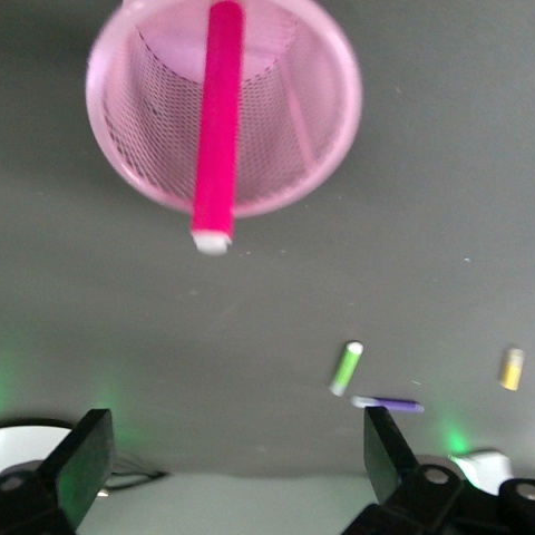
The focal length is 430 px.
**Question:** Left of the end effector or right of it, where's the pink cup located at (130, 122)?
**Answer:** left

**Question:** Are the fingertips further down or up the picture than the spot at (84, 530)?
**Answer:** Up

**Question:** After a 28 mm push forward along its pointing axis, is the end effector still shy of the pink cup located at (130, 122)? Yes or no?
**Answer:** No

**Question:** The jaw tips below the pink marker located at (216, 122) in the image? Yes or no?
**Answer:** Yes

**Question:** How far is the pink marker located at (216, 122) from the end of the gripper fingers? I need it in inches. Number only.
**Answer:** 4.6

